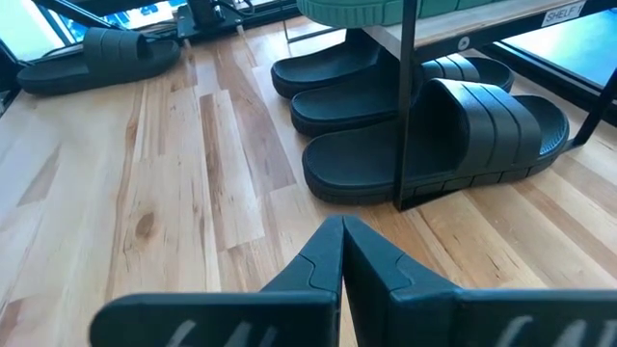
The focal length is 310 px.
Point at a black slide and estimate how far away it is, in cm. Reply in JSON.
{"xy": [120, 59], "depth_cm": 49.1}
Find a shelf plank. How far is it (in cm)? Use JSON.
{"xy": [438, 28], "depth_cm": 18.8}
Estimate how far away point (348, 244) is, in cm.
8.5
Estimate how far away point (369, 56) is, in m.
0.418
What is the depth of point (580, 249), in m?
0.231
